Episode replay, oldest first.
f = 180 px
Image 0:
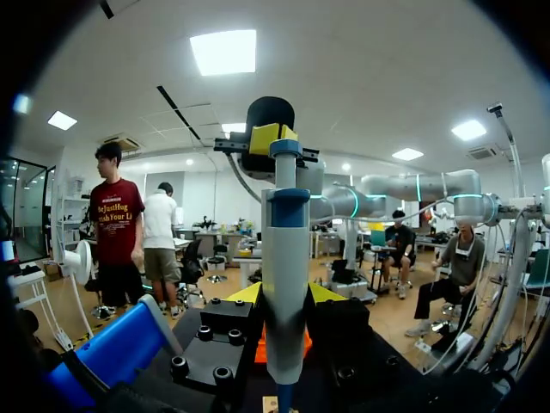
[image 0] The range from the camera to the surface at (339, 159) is 4.16 m.
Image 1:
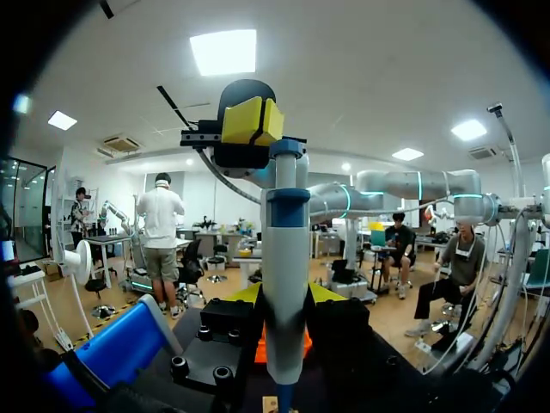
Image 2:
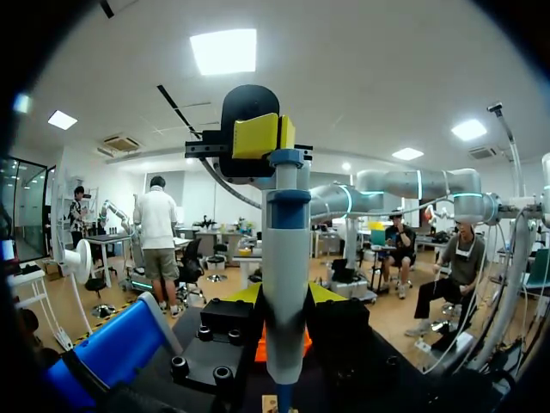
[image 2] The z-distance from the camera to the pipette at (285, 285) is 0.08 m.
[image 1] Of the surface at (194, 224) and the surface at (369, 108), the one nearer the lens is the surface at (369, 108).
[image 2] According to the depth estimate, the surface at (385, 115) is 2.14 m from the camera.
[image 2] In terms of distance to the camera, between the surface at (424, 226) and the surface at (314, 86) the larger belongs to the surface at (424, 226).
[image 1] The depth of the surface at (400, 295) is 2.07 m.
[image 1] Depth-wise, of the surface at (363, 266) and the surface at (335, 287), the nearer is the surface at (335, 287).
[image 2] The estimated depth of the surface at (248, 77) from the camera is 1.56 m.
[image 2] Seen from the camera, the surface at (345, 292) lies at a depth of 2.03 m.
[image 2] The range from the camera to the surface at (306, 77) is 1.59 m.
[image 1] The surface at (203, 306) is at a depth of 1.92 m.
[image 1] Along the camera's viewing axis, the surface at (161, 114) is 1.97 m out.
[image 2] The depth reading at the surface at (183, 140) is 3.09 m.
